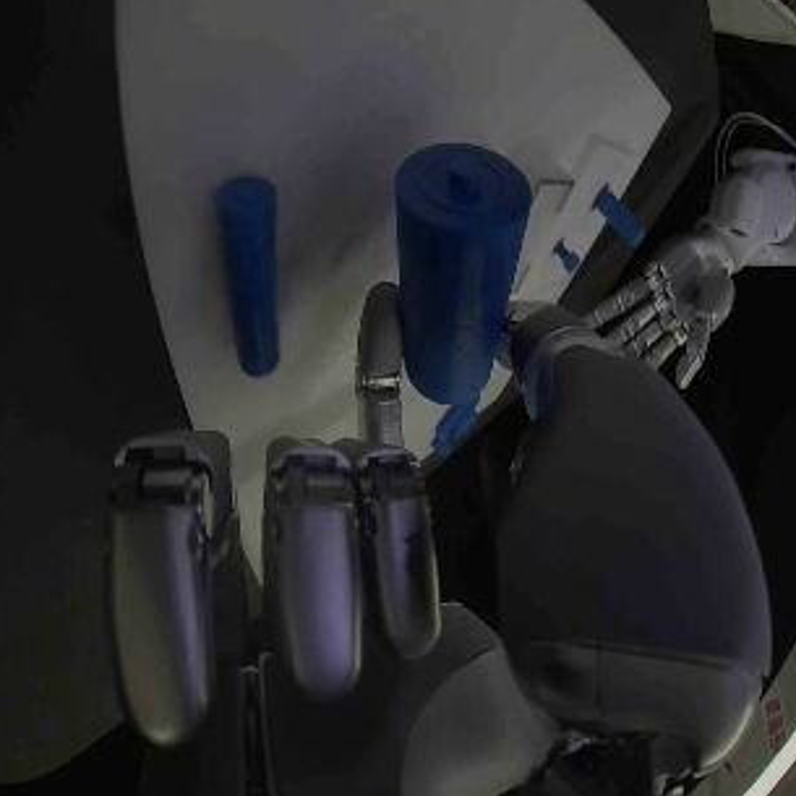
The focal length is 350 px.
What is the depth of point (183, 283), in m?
0.077
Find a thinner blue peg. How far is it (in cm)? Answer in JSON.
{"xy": [249, 272], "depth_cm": 7.6}
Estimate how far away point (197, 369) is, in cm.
9.8
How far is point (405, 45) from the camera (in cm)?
7.6
